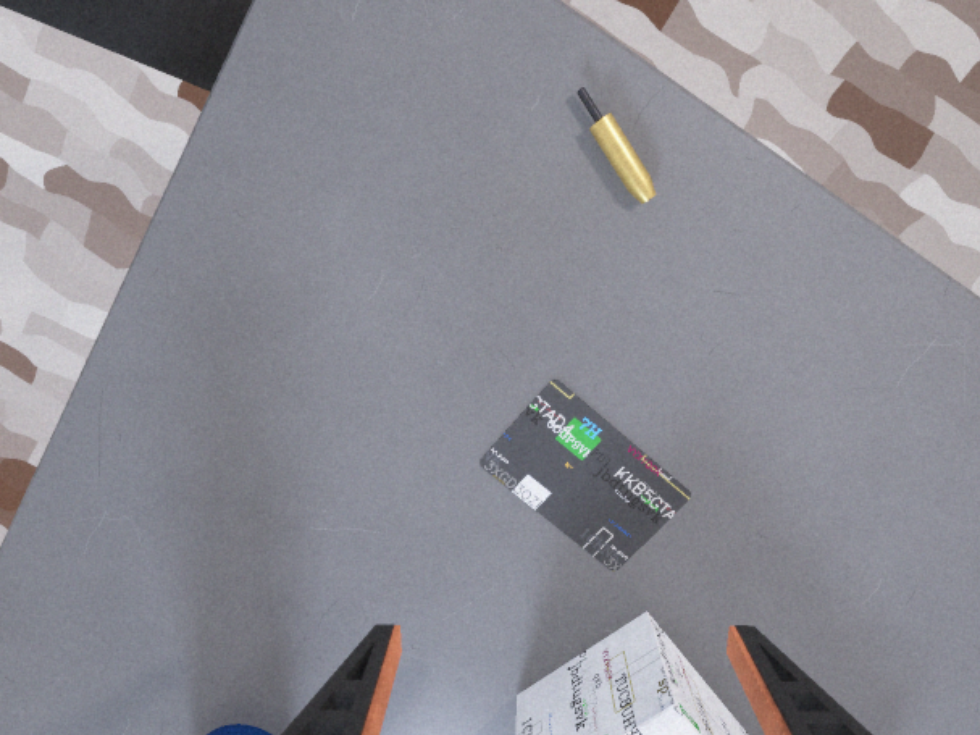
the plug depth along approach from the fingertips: 12 centimeters
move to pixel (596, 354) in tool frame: 2 centimeters right, 5 centimeters up, 13 centimeters forward
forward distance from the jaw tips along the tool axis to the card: 13 centimeters
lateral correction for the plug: right
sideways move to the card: 2 centimeters right
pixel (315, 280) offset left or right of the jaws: 10 centimeters left
